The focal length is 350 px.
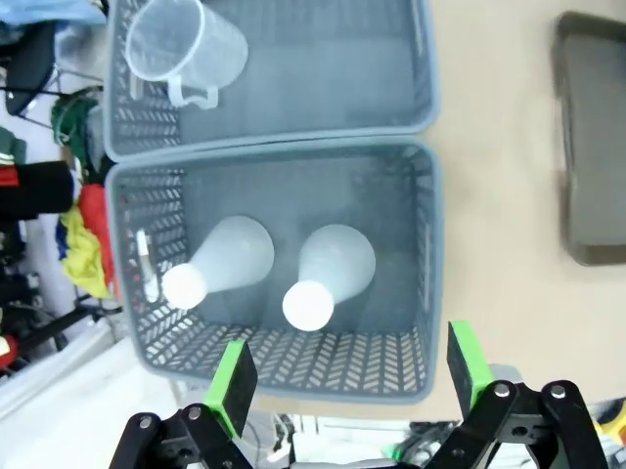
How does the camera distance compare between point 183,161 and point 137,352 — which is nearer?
point 183,161

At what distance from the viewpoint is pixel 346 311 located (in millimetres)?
407

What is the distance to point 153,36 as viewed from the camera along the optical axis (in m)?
0.30

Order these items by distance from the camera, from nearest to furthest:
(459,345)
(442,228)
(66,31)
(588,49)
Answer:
(459,345) < (442,228) < (588,49) < (66,31)

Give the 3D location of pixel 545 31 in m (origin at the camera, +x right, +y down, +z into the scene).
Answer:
(0.262, -0.238, 0.293)

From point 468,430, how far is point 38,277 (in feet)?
8.22

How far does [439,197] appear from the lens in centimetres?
24.4

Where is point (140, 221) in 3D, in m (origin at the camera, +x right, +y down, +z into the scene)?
(-0.191, -0.021, 0.355)

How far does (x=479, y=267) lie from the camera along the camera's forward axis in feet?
1.21

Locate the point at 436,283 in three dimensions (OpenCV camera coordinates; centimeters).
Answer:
(9.2, 3.3, 25.8)

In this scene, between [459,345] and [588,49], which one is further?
[588,49]

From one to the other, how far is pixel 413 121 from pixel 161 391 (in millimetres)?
1667

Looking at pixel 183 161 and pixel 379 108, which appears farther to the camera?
pixel 379 108

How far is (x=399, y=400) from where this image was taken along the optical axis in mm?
282

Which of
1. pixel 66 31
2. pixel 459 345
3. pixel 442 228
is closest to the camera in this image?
pixel 459 345

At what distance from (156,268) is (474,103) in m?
0.40

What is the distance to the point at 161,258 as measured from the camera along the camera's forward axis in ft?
1.28

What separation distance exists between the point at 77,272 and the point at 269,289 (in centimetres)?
132.5

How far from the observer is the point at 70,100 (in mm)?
1268

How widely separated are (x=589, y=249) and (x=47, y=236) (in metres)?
2.37

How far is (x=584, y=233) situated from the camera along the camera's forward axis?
1.070 ft

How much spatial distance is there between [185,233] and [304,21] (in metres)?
0.29

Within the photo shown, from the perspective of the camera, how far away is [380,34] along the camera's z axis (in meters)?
0.34
